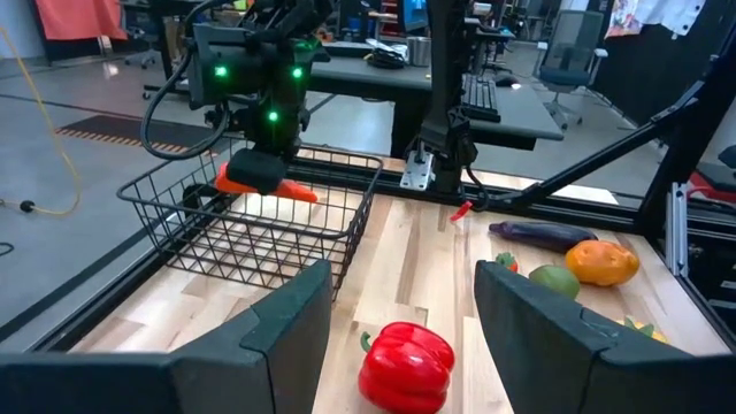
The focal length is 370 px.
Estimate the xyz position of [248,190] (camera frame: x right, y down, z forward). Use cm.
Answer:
(-14.4, -2.4, 44.0)

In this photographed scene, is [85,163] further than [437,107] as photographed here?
Yes

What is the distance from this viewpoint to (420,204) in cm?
70.2

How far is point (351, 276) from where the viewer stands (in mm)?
516

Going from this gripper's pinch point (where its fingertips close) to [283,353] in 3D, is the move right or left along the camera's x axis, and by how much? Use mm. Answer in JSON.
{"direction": "left", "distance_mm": 26}

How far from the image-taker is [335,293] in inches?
18.86

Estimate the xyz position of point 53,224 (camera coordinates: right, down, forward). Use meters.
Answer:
(-1.782, 0.079, 2.066)

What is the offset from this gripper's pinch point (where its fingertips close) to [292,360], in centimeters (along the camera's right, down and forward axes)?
(-2.5, 0.9, -3.9)

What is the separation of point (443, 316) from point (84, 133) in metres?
3.815

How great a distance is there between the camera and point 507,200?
2.248 feet

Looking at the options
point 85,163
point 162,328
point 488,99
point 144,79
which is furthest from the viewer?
point 144,79

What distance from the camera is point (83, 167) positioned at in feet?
8.706

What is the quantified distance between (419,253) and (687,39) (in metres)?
4.547

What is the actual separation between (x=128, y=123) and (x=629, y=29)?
5.616 meters

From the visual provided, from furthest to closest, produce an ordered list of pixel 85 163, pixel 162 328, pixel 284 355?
1. pixel 85 163
2. pixel 162 328
3. pixel 284 355

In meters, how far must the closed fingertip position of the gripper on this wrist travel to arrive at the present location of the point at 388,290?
0.398

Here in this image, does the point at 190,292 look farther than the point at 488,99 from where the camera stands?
No

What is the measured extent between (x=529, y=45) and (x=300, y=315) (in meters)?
6.552

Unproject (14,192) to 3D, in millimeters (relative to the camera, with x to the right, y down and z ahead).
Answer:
(-2237, -114, 2312)

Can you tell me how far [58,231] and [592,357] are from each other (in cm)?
263.2

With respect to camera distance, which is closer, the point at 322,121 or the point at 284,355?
the point at 284,355

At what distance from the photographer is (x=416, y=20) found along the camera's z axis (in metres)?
0.962

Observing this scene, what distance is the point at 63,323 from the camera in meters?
0.391

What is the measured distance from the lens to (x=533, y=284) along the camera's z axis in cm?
8.7

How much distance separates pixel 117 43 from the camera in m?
5.297

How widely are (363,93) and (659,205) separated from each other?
0.703 meters

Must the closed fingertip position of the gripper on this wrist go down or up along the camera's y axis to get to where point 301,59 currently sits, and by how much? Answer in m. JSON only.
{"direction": "up", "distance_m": 0.182}
